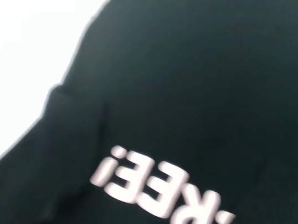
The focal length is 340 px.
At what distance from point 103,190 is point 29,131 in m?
0.158

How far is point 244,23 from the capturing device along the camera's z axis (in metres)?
0.435

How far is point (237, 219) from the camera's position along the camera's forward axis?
0.972 ft

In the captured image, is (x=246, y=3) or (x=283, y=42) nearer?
(x=283, y=42)

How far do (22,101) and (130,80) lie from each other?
0.175 m

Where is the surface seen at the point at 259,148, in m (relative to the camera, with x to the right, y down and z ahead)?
(0.107, 0.035, 0.329)

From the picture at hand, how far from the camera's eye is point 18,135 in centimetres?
46.8

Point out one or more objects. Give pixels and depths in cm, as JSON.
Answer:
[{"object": "shirt", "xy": [201, 77], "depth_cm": 40.9}]

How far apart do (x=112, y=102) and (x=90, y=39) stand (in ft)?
0.495

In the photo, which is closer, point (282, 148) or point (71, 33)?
point (282, 148)

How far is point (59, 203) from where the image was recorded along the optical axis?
378mm

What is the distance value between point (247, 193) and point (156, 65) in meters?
0.211

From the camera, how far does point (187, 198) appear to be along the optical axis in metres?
0.327

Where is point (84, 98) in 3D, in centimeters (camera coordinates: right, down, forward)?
(-8.9, -1.8, 46.2)

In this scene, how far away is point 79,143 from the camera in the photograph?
41.7 cm

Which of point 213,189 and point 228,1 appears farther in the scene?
point 228,1

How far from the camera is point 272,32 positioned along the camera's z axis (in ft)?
1.344

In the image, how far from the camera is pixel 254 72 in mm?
384
